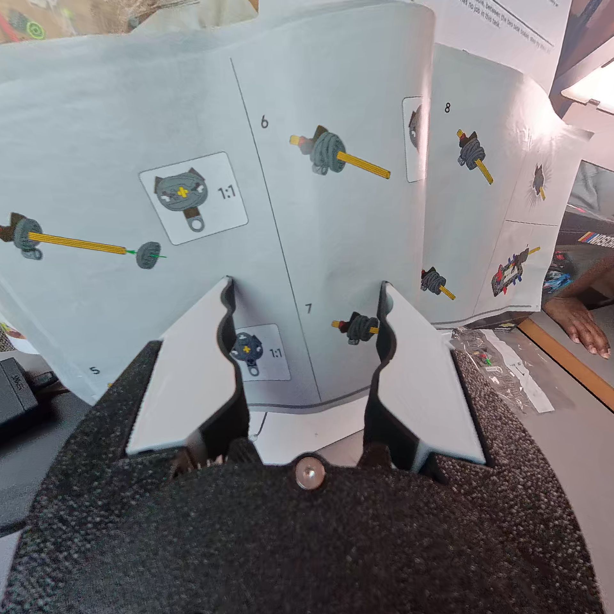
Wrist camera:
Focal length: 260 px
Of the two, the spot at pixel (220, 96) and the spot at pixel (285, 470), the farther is the spot at pixel (220, 96).
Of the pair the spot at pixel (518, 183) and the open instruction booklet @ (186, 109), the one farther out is the spot at pixel (518, 183).
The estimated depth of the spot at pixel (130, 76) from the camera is 9.8 cm.
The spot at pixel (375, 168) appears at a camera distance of 12.6 cm.
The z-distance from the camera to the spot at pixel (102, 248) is 11.6 cm.
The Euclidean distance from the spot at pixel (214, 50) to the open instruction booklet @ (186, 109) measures 2.4 cm.
